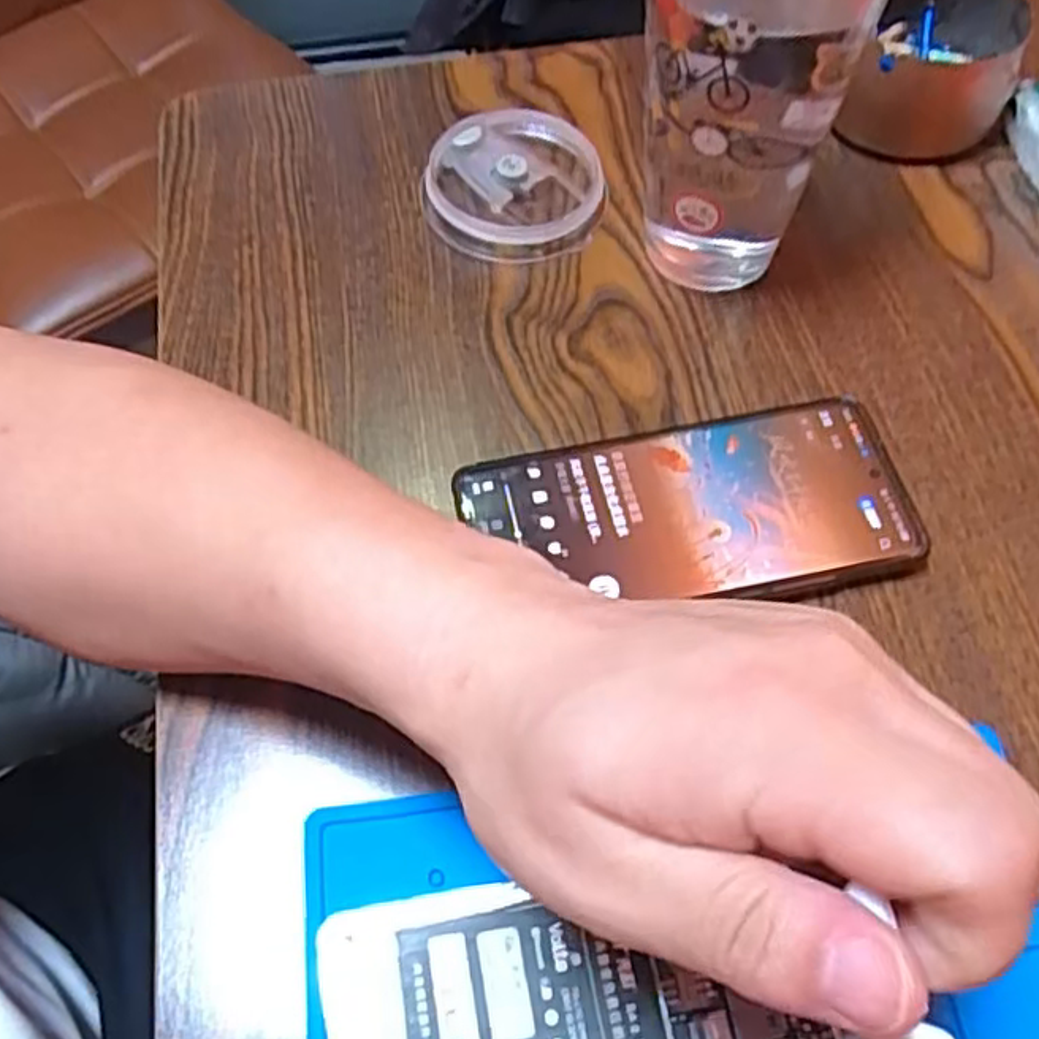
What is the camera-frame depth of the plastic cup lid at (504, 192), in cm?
43.7
